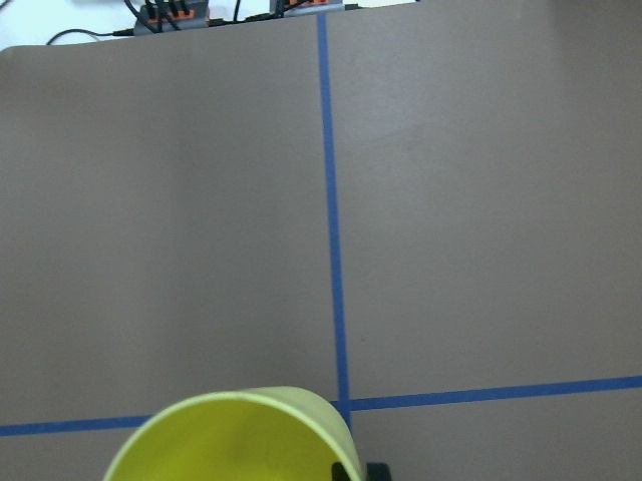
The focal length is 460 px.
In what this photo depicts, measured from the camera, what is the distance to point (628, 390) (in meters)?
0.41

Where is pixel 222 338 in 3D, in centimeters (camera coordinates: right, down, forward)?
(-9.4, 9.5, 44.1)

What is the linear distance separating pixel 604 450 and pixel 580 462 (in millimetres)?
24

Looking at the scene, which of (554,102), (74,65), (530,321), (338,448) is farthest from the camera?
(74,65)

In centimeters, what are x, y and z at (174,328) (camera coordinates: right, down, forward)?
(-14.1, 8.6, 44.5)

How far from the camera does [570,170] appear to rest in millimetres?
449

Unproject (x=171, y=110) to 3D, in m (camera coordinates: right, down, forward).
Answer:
(-0.158, -0.135, 0.487)

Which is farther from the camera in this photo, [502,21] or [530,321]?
[502,21]

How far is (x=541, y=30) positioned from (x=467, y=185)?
7.31 inches

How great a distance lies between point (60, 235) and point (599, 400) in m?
0.54

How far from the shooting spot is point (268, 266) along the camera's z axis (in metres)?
0.45

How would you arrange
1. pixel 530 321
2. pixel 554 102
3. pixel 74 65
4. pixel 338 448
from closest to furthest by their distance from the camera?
pixel 338 448
pixel 530 321
pixel 554 102
pixel 74 65

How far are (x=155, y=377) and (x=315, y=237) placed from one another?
20.1cm

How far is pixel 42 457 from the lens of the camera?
430mm

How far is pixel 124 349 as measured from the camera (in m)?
0.44

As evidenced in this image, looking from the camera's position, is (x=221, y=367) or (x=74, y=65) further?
(x=74, y=65)

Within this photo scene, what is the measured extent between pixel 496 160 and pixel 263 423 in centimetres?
35.8

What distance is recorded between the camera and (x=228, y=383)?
43.2cm

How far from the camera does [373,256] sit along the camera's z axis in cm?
44.6

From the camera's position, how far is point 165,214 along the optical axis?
466mm

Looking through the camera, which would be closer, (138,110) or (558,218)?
(558,218)

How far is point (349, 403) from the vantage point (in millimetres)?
423

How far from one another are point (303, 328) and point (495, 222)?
8.24 inches
